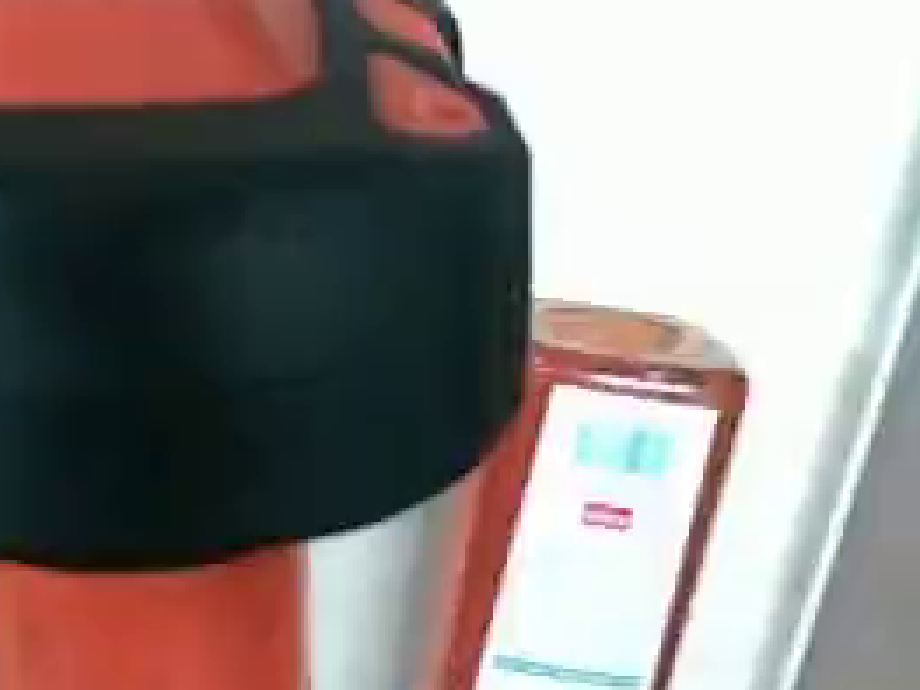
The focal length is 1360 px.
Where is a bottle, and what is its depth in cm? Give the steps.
Location: (585, 520)
Edge pixels: (441, 627), (667, 688)
Size in pixels = √((667 - 441)² + (688 - 627)²) = 234 px
Physical size ≈ 5.7 cm
Distance = focal length × physical size / size in pixels = 1360 × 5.7 / 234 = 33.1 cm
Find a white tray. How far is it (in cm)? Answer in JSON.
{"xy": [732, 29], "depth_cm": 32.8}
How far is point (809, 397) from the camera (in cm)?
36.1
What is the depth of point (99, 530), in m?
0.079
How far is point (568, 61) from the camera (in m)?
0.333
